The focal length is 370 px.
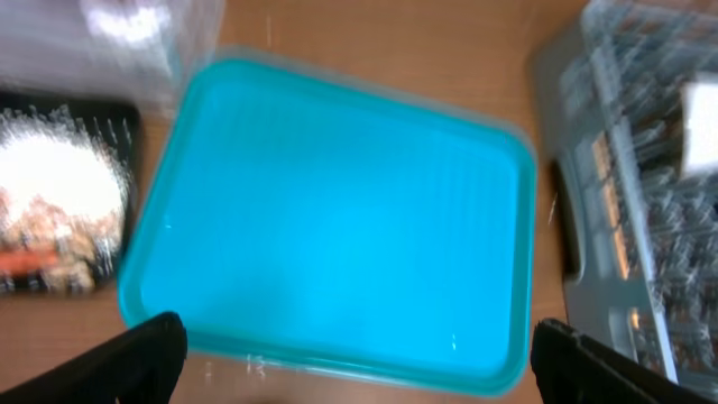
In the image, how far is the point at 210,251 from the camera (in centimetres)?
35.9

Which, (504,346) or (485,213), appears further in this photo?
(485,213)

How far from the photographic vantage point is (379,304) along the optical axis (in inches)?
15.07

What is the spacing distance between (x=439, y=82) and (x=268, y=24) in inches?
8.82

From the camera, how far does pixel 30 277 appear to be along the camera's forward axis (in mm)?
318

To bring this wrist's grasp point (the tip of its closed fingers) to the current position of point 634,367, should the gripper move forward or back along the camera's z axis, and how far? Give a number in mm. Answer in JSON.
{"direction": "back", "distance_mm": 29}

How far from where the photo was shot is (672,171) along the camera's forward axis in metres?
0.42

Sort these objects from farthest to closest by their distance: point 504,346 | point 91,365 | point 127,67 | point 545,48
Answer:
point 545,48, point 504,346, point 127,67, point 91,365

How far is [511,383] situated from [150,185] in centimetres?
42.3

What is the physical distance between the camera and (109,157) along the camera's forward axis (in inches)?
14.21

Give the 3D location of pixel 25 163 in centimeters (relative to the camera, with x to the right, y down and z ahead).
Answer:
(-31.7, -3.8, 34.1)

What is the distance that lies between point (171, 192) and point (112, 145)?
7.7 centimetres

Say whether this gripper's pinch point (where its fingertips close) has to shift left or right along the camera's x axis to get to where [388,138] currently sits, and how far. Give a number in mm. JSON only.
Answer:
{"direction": "right", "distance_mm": 35}

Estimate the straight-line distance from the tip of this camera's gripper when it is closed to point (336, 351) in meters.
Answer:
0.29

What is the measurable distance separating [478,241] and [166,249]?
334 millimetres

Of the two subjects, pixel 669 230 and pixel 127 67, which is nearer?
pixel 127 67

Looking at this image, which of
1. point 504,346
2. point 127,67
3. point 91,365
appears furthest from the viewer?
point 504,346

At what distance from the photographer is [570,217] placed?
17.21 inches

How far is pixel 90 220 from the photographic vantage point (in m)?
0.34

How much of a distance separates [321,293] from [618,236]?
31.3 centimetres

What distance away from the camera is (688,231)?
441 millimetres

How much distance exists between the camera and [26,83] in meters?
0.35

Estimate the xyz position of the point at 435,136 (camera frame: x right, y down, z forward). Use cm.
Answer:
(9.3, -8.2, 44.8)

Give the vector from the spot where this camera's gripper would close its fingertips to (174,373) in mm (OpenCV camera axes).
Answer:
(-46, 9, -4)

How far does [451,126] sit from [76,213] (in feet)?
1.34

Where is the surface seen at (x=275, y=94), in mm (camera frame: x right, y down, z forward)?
(-96, -124, 415)
